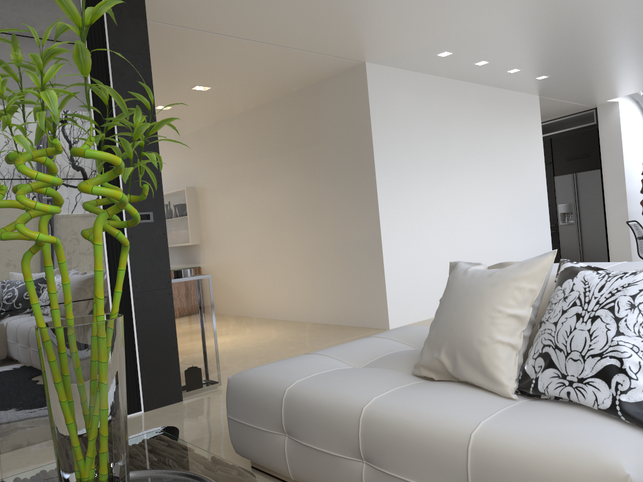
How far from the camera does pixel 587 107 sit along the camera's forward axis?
32.4ft

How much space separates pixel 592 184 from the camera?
33.3 feet

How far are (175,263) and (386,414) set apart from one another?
26.9 feet

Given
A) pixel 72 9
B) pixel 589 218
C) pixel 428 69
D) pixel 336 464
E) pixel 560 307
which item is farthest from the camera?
pixel 589 218

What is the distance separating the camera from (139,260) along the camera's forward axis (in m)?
3.83

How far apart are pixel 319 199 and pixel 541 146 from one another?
12.9 feet

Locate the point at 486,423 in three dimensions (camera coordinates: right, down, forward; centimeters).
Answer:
(51, 56, 171)

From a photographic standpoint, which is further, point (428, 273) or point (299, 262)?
point (299, 262)

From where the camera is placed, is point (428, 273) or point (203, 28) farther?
point (428, 273)

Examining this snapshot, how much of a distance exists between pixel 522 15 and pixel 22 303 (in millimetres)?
4660

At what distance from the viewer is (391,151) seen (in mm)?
6228

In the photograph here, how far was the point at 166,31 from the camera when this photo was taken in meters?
4.66

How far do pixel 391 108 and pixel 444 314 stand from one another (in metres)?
4.43

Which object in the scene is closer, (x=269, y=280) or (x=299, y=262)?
(x=299, y=262)

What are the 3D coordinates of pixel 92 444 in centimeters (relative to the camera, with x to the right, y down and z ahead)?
(-53, 48, 131)

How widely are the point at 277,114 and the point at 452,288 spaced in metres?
5.42

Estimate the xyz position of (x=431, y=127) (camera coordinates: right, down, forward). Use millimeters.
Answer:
(1325, -1367, 6736)

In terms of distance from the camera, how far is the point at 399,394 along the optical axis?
2.07 m

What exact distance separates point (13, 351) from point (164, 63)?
325cm

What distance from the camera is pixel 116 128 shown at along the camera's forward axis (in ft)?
12.4

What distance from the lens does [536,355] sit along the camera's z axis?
1.91m

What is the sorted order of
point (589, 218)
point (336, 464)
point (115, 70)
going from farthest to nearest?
point (589, 218) → point (115, 70) → point (336, 464)

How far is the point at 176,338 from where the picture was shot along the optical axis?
3974 mm
